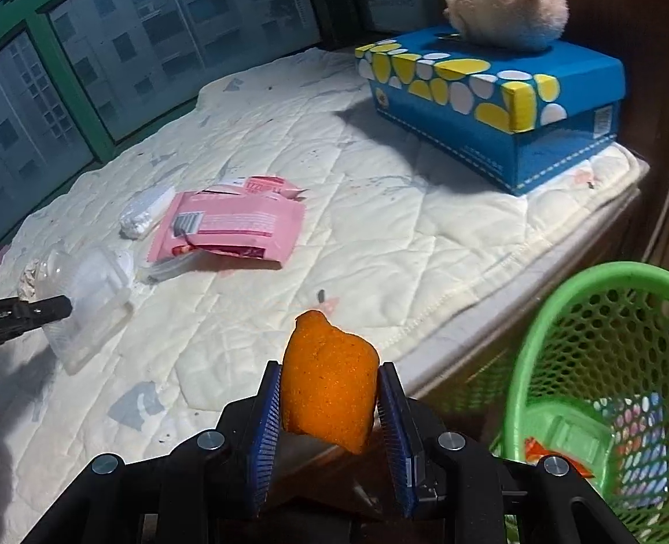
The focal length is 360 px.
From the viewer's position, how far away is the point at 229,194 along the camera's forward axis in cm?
27.4

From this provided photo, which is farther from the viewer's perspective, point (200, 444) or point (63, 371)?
point (63, 371)

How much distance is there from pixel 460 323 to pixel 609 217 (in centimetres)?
17.0

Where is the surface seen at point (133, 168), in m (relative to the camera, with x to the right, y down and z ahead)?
(-0.342, -0.179, 0.523)

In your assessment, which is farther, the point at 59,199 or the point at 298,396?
the point at 59,199

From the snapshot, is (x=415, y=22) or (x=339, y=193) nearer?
(x=339, y=193)

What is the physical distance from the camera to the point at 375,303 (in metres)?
0.21

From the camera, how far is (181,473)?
0.06 m

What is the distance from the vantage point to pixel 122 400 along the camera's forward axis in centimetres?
20.5

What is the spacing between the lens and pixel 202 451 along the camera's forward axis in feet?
0.22

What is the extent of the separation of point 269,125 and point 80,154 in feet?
1.70

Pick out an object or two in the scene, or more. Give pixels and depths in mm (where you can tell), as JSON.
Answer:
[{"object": "orange peel", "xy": [330, 389], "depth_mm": 112}, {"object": "green basket", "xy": [640, 395]}]

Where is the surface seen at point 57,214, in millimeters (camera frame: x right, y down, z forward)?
(-532, -116, 529)

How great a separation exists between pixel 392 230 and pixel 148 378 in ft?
0.65

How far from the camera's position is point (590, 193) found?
214 millimetres

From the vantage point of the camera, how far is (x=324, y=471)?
18.5 cm

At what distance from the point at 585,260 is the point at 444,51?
207 mm

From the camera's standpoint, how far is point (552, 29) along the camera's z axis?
0.594ft
